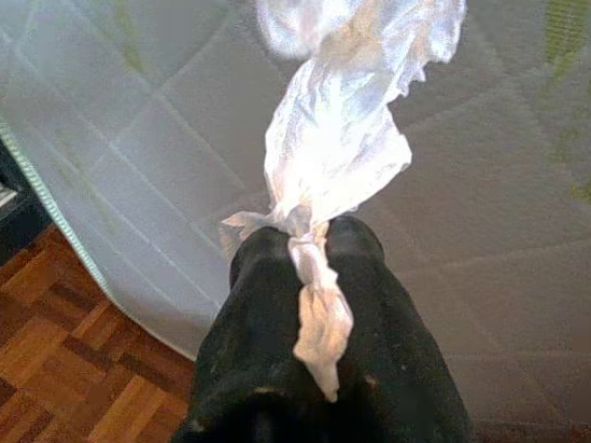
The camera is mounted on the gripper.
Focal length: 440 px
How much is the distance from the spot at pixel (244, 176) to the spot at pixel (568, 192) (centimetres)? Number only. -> 22.2
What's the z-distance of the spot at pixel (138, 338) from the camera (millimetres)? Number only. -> 880
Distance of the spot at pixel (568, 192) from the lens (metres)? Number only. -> 0.226
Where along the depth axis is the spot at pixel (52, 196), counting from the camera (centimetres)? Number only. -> 58.5
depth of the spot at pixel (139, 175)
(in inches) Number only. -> 16.7
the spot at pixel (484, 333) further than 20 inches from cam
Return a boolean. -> false
